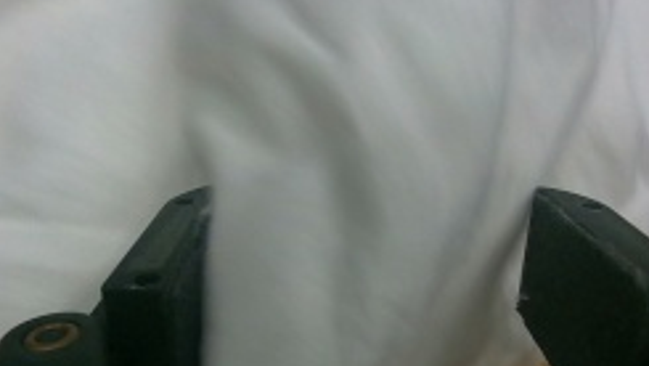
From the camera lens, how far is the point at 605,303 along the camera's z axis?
0.269 ft

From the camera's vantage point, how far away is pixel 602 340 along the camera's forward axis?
0.269ft

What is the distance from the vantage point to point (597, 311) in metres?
0.084

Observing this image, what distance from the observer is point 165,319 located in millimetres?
76

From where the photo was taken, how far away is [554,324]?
0.309 feet

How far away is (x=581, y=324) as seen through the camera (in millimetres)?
88
